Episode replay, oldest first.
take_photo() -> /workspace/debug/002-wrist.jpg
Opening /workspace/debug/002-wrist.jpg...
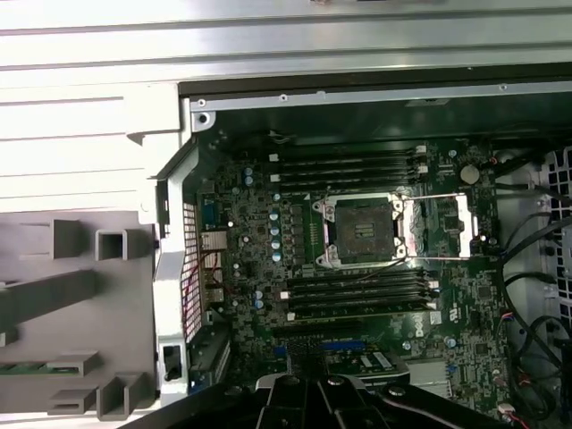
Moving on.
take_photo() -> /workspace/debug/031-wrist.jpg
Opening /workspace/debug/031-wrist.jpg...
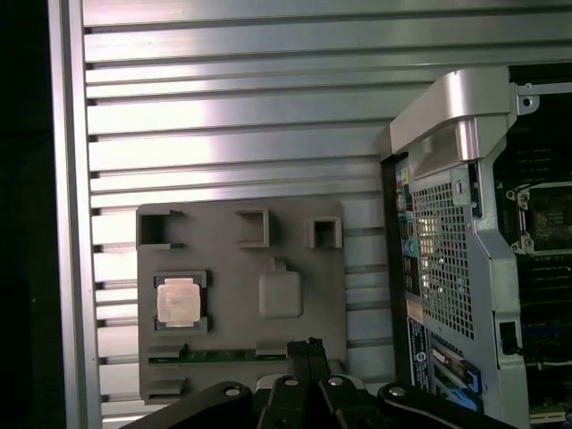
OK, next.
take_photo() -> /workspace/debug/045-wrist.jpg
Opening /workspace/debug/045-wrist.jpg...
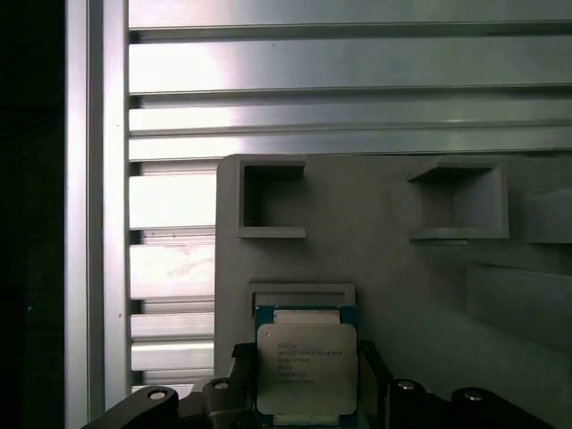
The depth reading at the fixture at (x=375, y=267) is 19.8 cm.
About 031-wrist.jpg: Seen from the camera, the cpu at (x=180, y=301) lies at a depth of 35.6 cm.
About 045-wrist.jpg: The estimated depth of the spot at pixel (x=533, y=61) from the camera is 21.3 cm.
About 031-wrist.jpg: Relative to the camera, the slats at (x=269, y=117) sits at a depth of 38.6 cm.
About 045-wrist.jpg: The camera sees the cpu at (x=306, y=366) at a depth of 14.8 cm.
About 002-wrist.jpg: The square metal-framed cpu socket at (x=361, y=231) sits 36.2 cm from the camera.
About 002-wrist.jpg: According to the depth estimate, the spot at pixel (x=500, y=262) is 35.1 cm from the camera.
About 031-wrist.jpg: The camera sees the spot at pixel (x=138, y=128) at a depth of 38.3 cm.
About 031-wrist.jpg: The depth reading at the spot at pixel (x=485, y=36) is 39.3 cm.
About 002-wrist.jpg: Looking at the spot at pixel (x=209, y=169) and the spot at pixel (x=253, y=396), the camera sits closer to the spot at pixel (x=253, y=396).
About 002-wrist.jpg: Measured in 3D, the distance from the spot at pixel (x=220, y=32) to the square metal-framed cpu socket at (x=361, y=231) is 26.5 cm.
